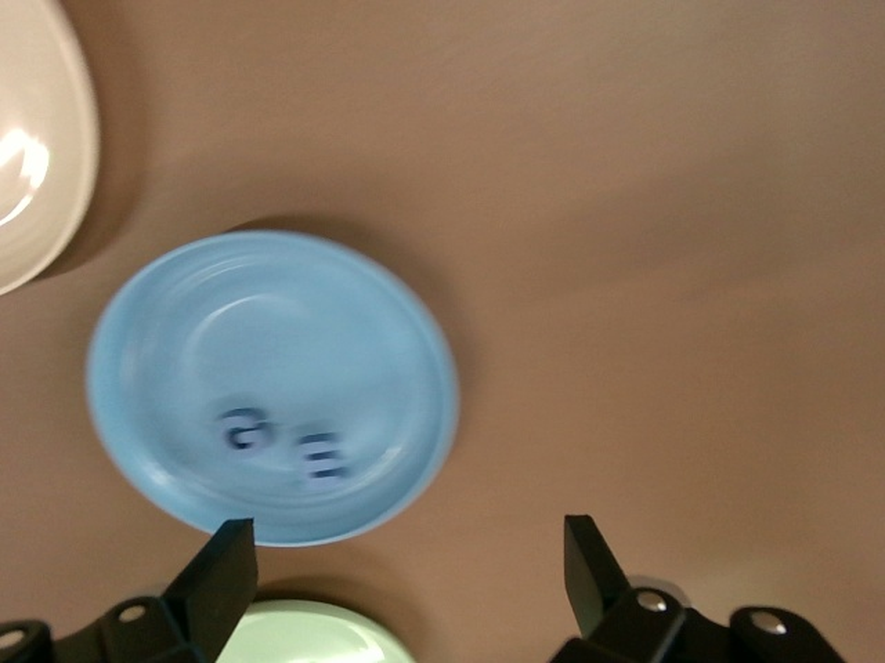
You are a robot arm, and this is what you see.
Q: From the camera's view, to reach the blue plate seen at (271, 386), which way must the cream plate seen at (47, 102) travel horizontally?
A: right
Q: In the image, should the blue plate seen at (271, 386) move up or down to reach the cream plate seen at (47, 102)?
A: up
